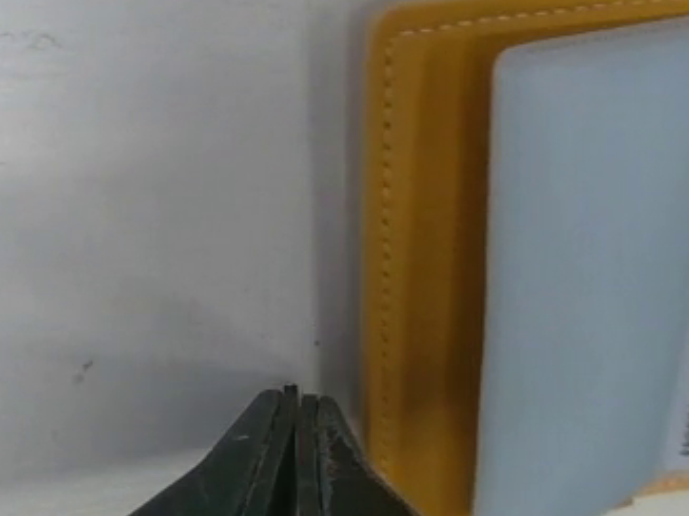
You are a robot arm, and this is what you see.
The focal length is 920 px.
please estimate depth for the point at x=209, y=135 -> 12.8 cm, roughly.
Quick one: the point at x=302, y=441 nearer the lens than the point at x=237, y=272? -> yes
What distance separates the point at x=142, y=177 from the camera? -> Its depth is about 12.8 cm.
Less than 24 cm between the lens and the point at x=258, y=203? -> yes
